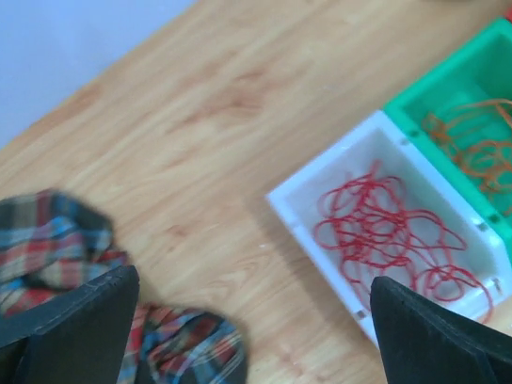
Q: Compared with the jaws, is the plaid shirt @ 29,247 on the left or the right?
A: Pretty sure it's left.
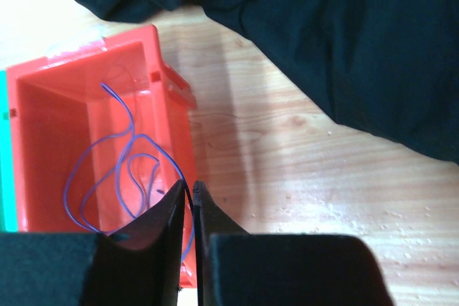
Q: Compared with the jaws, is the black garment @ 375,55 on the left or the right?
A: Pretty sure it's right.
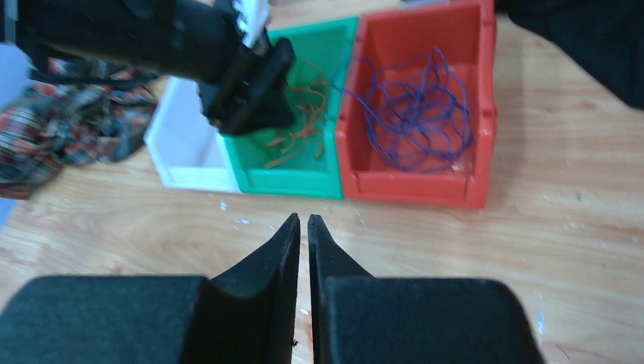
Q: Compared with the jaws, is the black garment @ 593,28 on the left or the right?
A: Pretty sure it's right.
